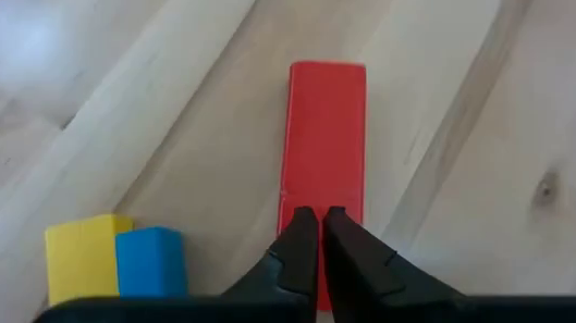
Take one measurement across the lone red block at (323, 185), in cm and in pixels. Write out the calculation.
Actual span ≈ 2.8 cm
Opposite edges: (280, 183), (364, 188)
Span in pixels = √((364 - 280)² + (188 - 183)²) = 84 px
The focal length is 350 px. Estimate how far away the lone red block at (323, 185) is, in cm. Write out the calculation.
Distance from the camera = focal length × actual span / span in pixels = 350 × 2.8 / 84 = 11.7 cm
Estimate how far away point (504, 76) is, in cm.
14.9
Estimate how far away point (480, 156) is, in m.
0.141
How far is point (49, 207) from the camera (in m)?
0.137
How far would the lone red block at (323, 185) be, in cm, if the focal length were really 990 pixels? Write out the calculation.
Distance from the camera = focal length × actual span / span in pixels = 990 × 2.8 / 84 = 33.0 cm
